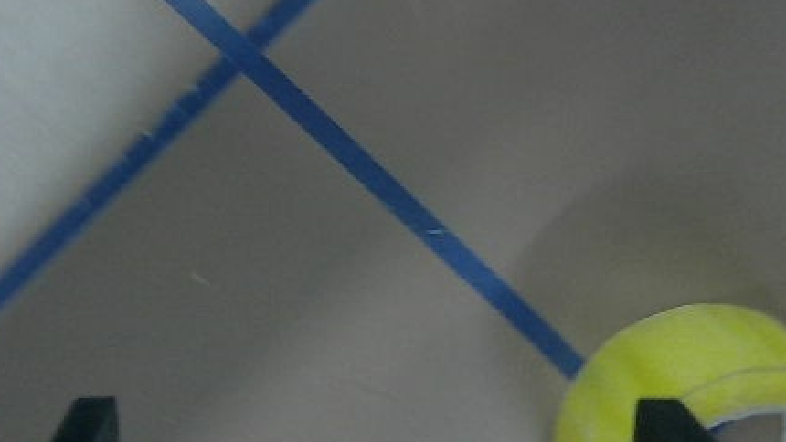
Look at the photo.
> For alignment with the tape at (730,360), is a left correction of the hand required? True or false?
False
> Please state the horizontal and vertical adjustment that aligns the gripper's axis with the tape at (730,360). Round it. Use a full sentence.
The alignment correction needed for the tape at (730,360) in the end effector's frame is 13 centimeters to the right and 4 centimeters down.
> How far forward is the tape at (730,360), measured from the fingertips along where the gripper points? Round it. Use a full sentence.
Along the tool axis, the tape at (730,360) sits beyond the tool tip by 12 centimeters.
